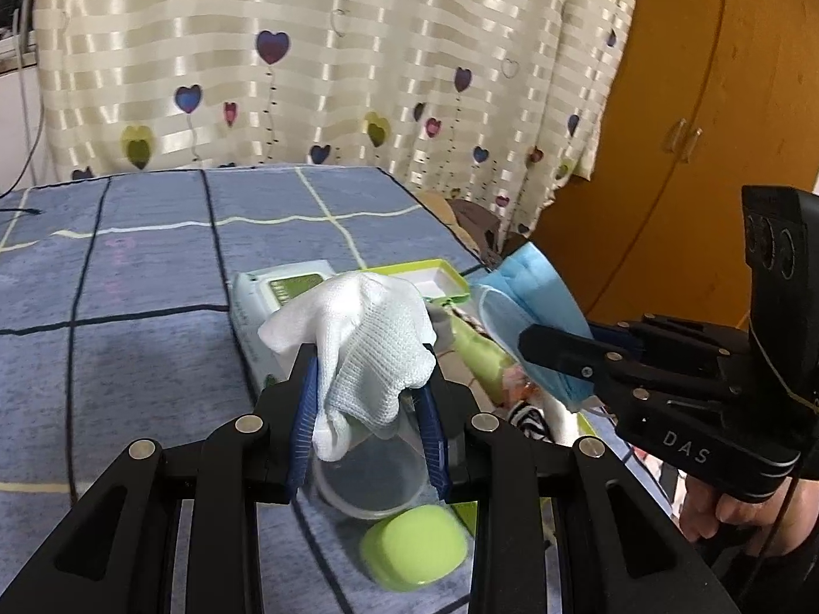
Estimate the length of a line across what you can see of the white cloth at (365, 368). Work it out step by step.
True size ≈ 5.6 cm
Endpoints: (323, 282), (396, 432)
Size in the image = √((396 - 323)² + (432 - 282)²) = 167 px
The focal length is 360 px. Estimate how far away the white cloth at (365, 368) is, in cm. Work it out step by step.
Distance from the camera = focal length × true size / size in the image = 360 × 5.6 / 167 = 12.1 cm
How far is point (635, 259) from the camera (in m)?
0.804
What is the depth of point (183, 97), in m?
0.469
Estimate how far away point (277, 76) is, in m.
0.591
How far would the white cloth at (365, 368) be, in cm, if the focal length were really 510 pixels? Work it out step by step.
Distance from the camera = focal length × true size / size in the image = 510 × 5.6 / 167 = 17.1 cm
